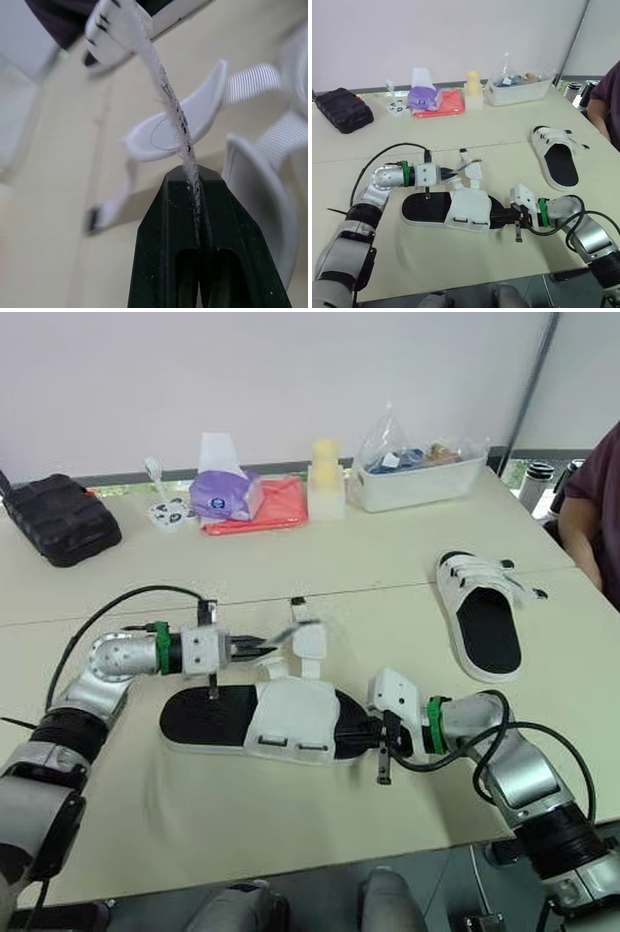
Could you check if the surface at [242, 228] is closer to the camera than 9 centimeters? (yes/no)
yes
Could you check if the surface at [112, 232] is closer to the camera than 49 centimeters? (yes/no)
yes
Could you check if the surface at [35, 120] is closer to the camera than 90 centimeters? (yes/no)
yes
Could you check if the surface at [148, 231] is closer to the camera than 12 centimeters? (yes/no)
yes
